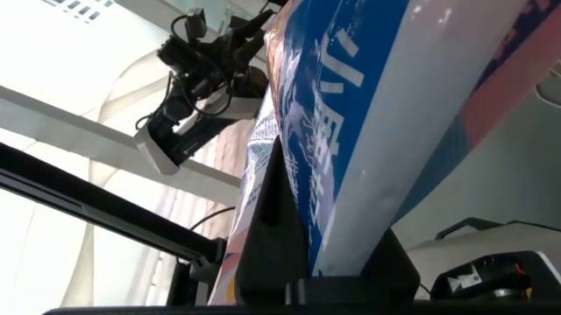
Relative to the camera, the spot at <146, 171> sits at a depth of 1.5 meters.
